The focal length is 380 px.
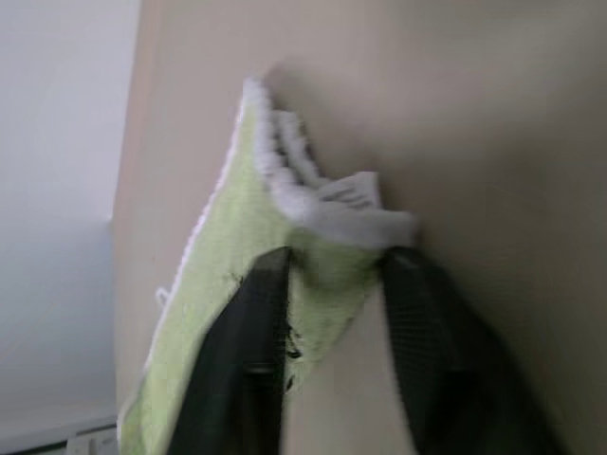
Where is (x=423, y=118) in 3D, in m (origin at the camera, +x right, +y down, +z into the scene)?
(0.029, -0.025, 0.086)

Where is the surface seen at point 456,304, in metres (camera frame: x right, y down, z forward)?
(0.028, 0.014, 0.067)

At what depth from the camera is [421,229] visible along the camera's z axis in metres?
0.086

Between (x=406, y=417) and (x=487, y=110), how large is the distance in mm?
64

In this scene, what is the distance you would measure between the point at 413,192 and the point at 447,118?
0.059 feet

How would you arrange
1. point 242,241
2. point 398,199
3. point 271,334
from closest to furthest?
1. point 271,334
2. point 398,199
3. point 242,241

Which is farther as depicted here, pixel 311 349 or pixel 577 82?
pixel 311 349

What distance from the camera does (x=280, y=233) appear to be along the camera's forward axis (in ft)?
0.358

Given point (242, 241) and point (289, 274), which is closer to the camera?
point (289, 274)

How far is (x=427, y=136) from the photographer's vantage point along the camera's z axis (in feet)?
0.282

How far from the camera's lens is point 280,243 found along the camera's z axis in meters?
0.109

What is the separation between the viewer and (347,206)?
9.1 cm

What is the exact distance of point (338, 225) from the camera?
0.086m

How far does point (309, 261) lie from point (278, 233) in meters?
0.020

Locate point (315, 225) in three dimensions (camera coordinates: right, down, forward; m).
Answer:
(0.004, -0.001, 0.089)

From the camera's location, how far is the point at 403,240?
0.085 metres

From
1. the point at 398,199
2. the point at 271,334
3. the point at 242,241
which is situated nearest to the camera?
the point at 271,334

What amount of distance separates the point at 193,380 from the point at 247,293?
1.9 centimetres

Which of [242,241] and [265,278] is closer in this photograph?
[265,278]

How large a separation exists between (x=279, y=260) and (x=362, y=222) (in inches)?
0.83

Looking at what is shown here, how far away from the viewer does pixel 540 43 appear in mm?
73

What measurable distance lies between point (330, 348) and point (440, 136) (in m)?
0.064

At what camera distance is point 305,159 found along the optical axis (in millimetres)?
114
